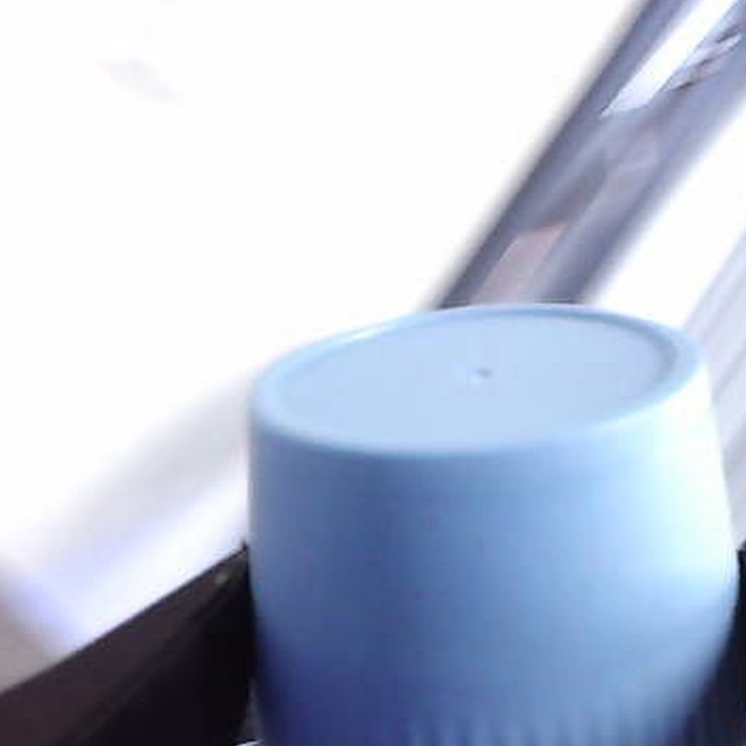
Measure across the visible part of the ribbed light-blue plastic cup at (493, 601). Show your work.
Physical size ≈ 5.8 cm
Edge pixels: (255, 612), (738, 591)
Size in pixels = √((738 - 255)² + (612 - 591)²) = 483 px
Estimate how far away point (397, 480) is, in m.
0.096
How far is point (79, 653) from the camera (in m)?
0.097
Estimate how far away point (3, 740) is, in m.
0.082
